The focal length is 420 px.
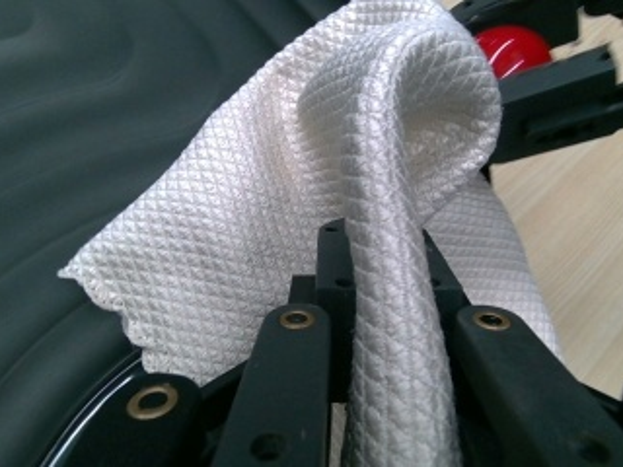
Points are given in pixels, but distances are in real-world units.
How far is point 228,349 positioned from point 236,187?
0.172 feet

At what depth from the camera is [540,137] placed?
109mm

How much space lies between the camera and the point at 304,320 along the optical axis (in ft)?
0.246

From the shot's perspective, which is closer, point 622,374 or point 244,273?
point 244,273

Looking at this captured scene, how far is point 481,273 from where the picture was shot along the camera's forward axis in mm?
130

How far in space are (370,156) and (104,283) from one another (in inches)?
4.14

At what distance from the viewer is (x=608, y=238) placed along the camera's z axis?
0.841 feet

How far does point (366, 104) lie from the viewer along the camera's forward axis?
8.6 cm

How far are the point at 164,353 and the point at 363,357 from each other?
3.56 inches

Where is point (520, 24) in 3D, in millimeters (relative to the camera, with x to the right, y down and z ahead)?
(61, -61, 120)

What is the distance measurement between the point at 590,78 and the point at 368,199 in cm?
6.2

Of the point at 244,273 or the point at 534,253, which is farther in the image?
the point at 534,253

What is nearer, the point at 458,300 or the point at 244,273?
the point at 458,300

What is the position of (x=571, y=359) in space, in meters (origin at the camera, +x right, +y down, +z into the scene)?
(0.138, 0.067, 0.217)

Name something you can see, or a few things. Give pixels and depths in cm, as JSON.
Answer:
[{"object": "white waffle-textured cloth", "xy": [310, 174], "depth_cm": 13.1}]

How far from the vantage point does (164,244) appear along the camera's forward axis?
13.6 centimetres

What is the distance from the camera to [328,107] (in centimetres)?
10.4

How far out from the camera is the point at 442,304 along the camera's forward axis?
78mm
